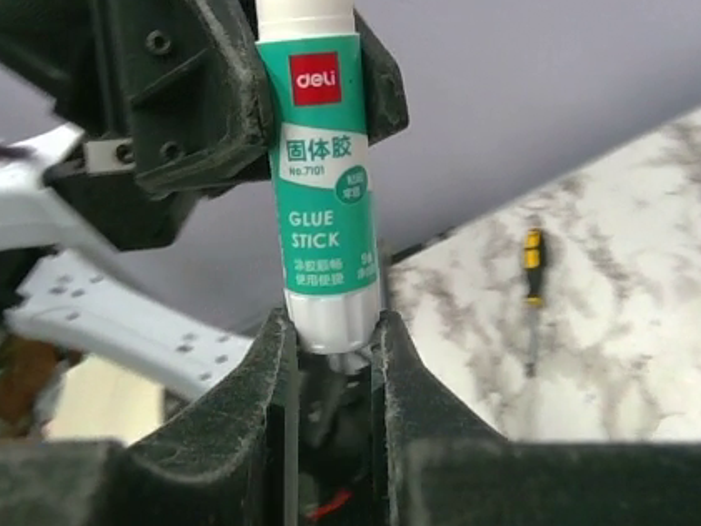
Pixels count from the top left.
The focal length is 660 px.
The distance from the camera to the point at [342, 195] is 11.9 centimetres.
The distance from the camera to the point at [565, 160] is 73.5 centimetres.
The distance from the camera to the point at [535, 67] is 66.3 centimetres.
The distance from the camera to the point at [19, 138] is 70.0 centimetres.
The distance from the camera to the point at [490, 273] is 67.5 centimetres.
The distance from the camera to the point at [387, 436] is 8.2 centimetres.
